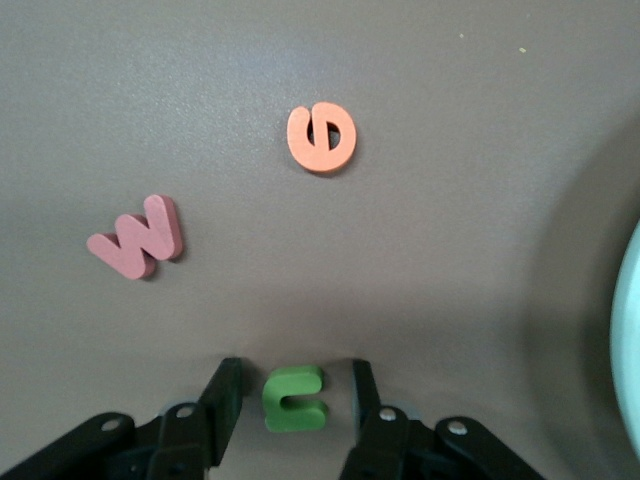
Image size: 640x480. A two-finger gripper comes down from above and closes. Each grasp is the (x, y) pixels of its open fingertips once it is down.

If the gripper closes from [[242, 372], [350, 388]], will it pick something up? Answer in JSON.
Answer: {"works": true}

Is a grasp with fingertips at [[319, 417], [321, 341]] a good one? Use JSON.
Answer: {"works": false, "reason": "blocked"}

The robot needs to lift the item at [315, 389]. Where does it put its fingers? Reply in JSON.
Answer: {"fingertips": [[235, 383], [356, 374]]}

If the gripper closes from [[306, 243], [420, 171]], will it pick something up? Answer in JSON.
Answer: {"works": false, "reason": "misses"}

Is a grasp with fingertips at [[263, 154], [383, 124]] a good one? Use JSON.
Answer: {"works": true}

